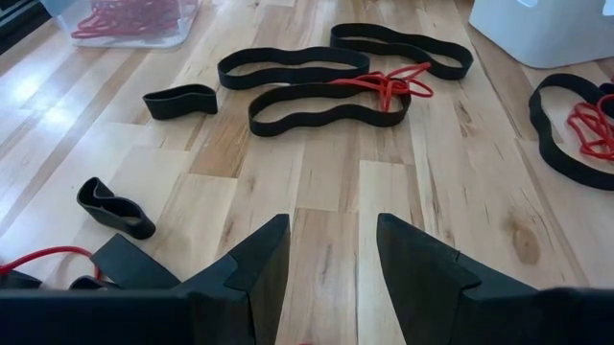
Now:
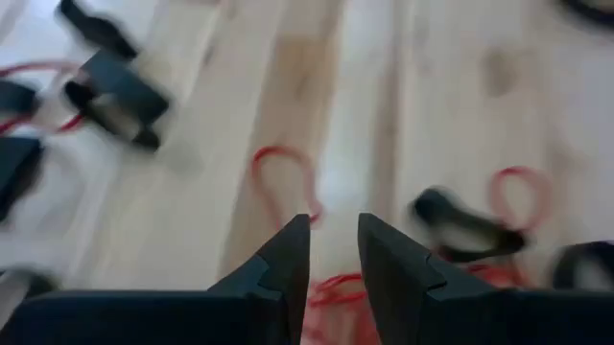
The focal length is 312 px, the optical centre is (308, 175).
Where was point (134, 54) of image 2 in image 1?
[149, 235]
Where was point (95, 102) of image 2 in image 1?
hidden
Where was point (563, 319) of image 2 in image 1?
on the gripper
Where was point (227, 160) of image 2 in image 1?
out of view
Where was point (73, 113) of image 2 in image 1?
hidden
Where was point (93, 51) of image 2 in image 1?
[105, 232]
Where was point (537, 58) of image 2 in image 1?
[550, 221]
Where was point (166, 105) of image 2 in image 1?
hidden
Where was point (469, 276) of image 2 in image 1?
on the gripper
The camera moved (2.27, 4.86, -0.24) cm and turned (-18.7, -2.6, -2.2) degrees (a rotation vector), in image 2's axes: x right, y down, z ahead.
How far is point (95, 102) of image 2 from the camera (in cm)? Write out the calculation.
Match in image 1: hidden, so can't triangulate
Depth by eye ≈ 17.1 cm
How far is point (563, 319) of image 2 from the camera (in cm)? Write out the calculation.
Match in image 1: it moves with the camera, so can't triangulate
Depth by eye ≈ 3.6 cm
